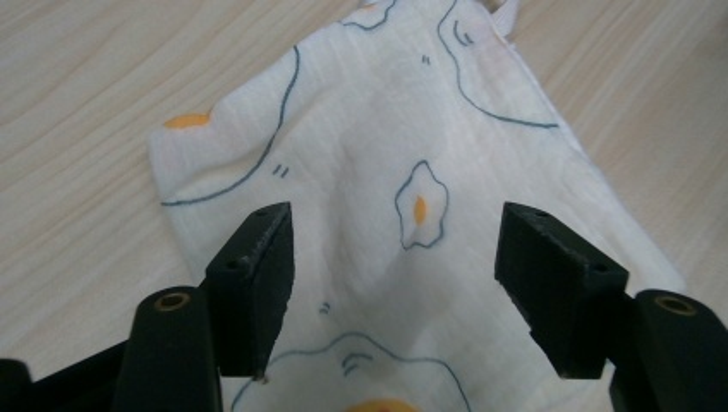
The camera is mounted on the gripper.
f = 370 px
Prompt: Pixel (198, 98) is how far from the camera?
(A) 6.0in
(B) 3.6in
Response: A

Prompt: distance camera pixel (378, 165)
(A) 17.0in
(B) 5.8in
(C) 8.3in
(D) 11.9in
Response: B

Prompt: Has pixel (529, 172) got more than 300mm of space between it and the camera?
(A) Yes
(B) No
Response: B

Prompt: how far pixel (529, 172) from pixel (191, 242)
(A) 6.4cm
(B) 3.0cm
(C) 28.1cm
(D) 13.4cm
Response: D

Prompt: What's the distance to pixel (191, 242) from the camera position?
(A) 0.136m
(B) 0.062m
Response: A

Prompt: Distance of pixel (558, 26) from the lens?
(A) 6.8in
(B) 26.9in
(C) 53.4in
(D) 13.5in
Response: A

